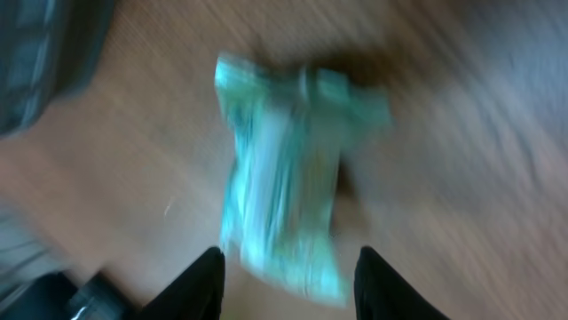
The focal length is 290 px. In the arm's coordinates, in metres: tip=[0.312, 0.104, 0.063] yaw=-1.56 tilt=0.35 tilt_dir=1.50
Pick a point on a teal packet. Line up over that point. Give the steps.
Teal packet: pixel (298, 115)
Going straight down, the gripper lands at: (316, 198)
Gap right in the picture: about -0.011 m
Gap up in the picture: about 0.036 m
Picture right, in the arm's axes = (cos(yaw), sin(yaw)) = (cos(-1.56), sin(-1.56)) = (0.011, -1.000)
Picture up, in the arm's axes = (-sin(yaw), cos(yaw)) = (1.000, 0.011)
Move = gap right * picture right + gap up * picture up = -0.011 * (0.011, -1.000) + 0.036 * (1.000, 0.011) = (0.036, 0.011) m
Goal = tip + move = (0.312, 0.104) + (0.036, 0.011) = (0.348, 0.115) m
Distance to move = sqrt(0.036^2 + 0.011^2) = 0.038 m
Lined up to begin with (within 0.02 m)? 0.038 >= 0.02, so no
